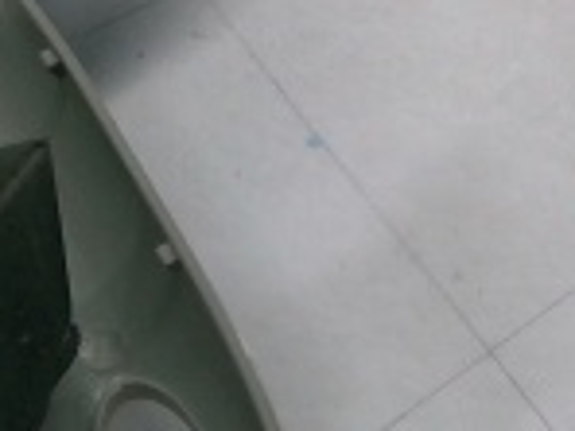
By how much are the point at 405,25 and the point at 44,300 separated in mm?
99

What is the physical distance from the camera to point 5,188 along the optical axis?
0.089 m

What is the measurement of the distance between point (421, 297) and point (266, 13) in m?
0.064

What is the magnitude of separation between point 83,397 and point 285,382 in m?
0.036

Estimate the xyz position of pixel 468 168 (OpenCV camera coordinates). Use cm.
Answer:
(3.3, -0.8, 15.3)

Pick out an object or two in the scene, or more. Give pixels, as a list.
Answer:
- dustpan (137, 394)

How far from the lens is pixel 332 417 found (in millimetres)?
129

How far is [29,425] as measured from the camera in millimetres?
90

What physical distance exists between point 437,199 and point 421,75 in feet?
0.088

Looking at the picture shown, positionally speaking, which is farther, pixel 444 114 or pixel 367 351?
pixel 444 114

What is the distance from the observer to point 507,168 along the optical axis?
6.05 inches

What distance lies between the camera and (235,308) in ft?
0.445

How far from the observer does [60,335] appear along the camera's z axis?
0.324ft

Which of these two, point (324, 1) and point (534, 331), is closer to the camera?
point (534, 331)

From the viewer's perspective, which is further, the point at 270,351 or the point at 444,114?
the point at 444,114

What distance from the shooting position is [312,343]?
5.28 inches

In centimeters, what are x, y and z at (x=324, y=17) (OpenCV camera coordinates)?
(0.7, -3.8, 16.6)

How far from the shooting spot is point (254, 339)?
133mm
